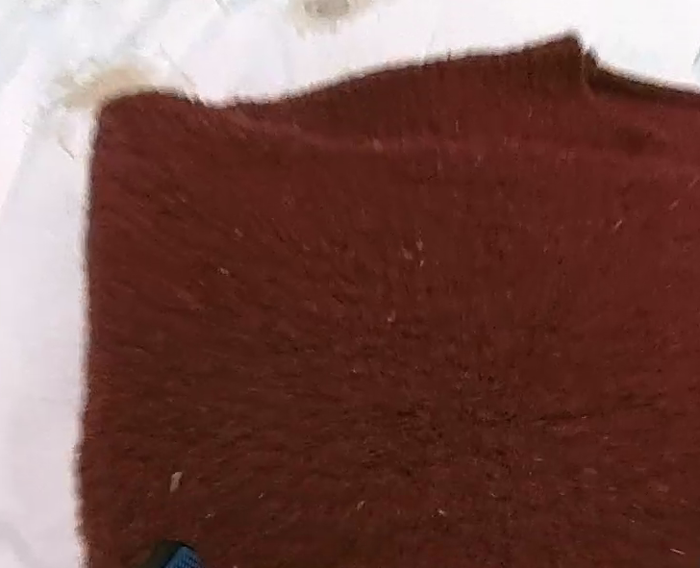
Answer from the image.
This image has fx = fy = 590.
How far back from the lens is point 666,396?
About 4.8 inches.
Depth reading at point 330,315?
About 5.2 inches.
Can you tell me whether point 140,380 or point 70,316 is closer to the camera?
Point 140,380.
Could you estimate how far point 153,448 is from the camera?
About 4.8 inches.
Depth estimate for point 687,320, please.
About 5.2 inches.
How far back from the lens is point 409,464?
About 4.6 inches.
